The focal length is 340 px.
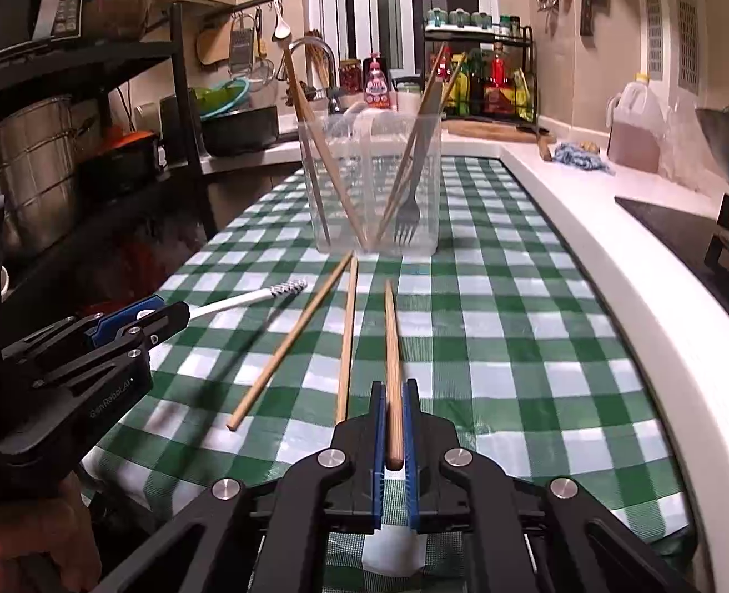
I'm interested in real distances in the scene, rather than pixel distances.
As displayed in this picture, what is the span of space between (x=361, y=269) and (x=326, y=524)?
0.300 m

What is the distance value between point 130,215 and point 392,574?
860mm

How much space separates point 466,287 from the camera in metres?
0.311

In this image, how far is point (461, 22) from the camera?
856 mm

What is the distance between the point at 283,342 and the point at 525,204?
17.08 inches

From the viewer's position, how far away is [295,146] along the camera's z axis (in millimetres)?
814

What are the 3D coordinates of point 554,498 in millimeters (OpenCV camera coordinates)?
(42, 45, 58)

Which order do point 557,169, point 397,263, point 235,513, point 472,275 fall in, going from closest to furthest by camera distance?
1. point 235,513
2. point 472,275
3. point 397,263
4. point 557,169

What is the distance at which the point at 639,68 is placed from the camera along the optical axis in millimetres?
538

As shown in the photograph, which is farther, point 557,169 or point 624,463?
point 557,169

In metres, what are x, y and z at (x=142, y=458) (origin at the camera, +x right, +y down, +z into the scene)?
(-0.155, 0.107, 0.178)

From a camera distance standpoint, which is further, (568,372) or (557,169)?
(557,169)

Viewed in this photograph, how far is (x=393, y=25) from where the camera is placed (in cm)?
107.1

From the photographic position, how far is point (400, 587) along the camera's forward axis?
117mm

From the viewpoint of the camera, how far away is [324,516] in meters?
0.063

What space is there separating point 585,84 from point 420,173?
746 millimetres

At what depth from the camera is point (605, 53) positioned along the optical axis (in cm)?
55.4

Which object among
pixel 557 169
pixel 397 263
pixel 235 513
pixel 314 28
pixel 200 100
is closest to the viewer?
pixel 235 513

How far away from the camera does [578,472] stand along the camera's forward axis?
0.148 meters

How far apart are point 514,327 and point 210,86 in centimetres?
159.9

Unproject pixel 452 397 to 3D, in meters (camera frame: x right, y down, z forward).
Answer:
(0.057, 0.066, 0.210)

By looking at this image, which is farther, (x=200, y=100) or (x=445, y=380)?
(x=200, y=100)

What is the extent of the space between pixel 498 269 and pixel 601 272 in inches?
4.28
